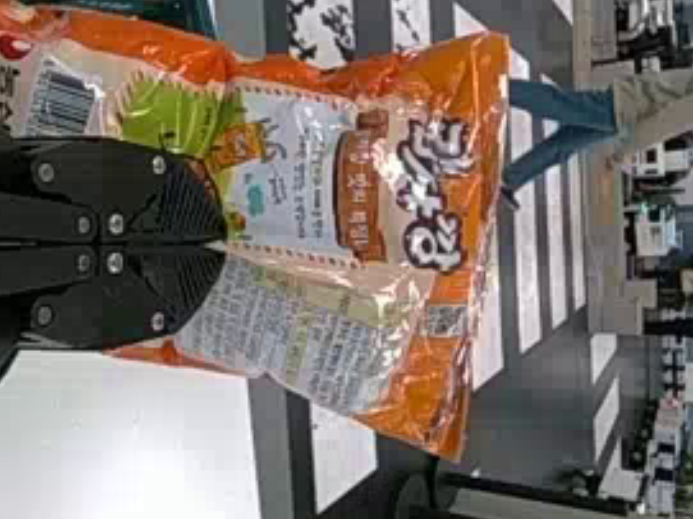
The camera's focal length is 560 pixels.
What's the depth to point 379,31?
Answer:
It's about 239.0 cm away.
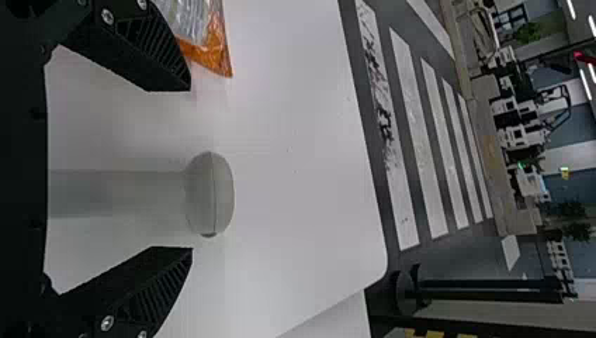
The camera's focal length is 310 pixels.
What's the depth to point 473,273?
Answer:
It's about 365.0 cm away.
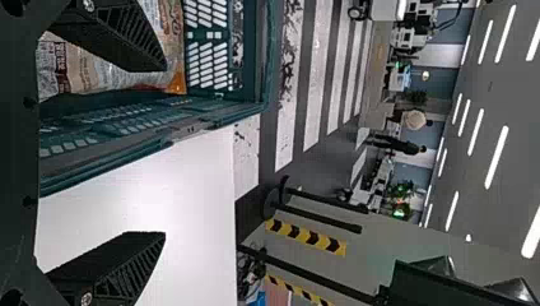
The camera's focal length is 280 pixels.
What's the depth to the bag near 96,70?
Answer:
It's about 27.7 cm away.
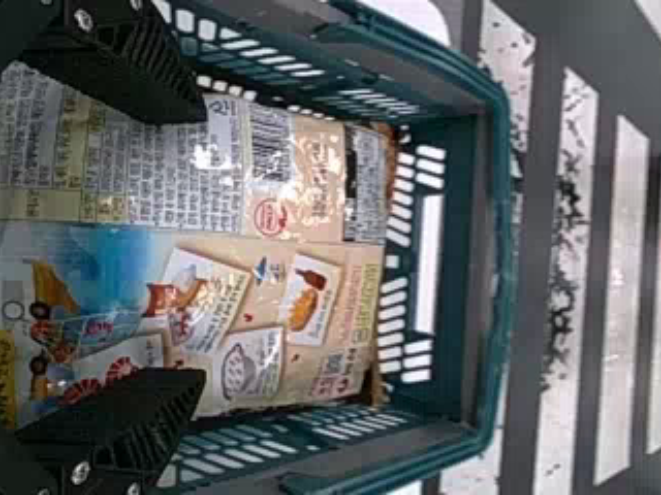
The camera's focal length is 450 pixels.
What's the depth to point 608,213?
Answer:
It's about 253.0 cm away.
